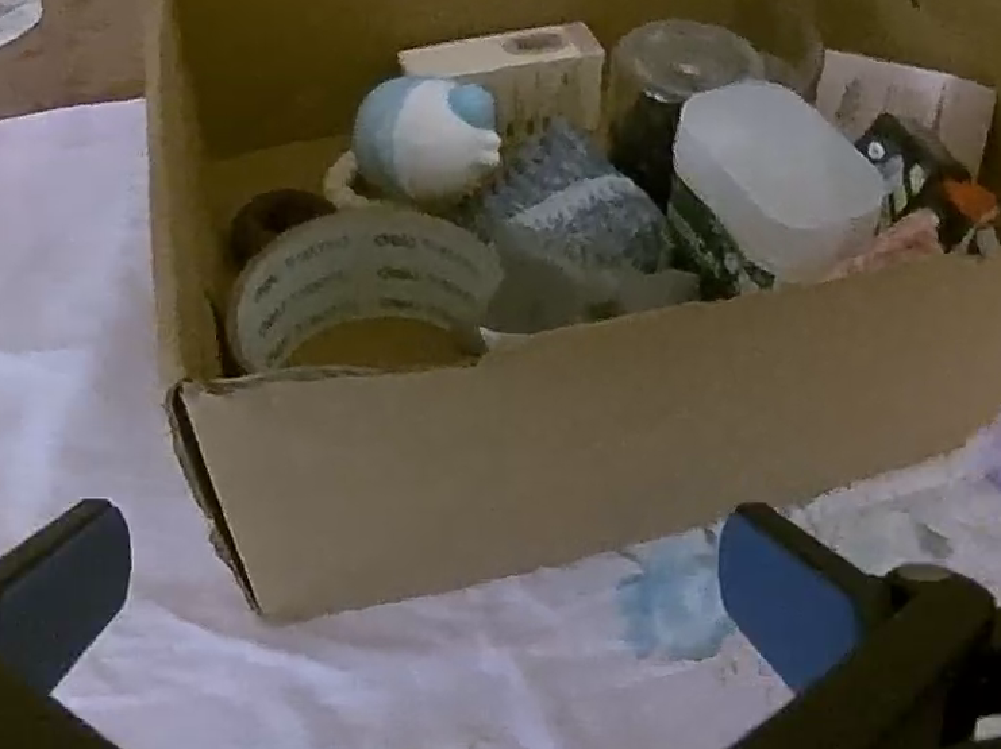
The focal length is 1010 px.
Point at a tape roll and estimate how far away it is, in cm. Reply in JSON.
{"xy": [364, 288], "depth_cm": 32.8}
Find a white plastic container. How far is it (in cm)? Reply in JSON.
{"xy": [776, 193], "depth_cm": 26.3}
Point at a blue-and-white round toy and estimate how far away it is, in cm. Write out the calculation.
Pixel: (431, 132)
Opposite edges: (352, 135), (500, 151)
Size in pixels = sqrt((500 - 352)**2 + (151 - 135)**2) = 149 px
Physical size ~ 5.1 cm
Depth = focal length * physical size / size in pixels = 1010 * 5.1 / 149 = 34.6 cm
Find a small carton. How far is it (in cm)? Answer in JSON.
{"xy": [519, 61], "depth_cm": 37.8}
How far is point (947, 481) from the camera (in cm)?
28.5
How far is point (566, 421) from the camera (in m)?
0.22
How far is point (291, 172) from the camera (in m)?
0.40
